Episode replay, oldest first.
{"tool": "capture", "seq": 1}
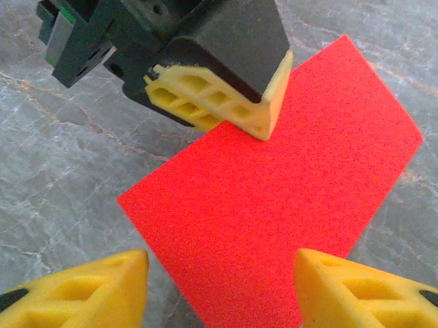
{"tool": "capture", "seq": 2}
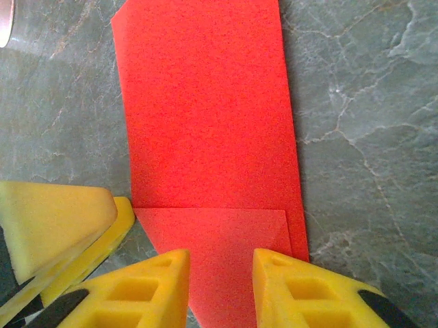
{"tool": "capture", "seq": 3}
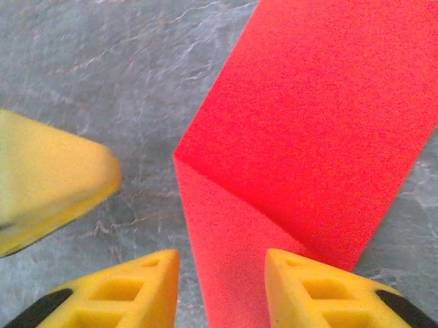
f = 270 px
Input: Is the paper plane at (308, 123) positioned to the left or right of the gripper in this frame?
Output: right
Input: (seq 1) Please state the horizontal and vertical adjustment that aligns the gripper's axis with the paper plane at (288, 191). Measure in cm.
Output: right by 3.0 centimetres; up by 0.6 centimetres
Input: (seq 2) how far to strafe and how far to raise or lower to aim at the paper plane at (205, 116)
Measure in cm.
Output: left by 0.7 centimetres; up by 4.2 centimetres
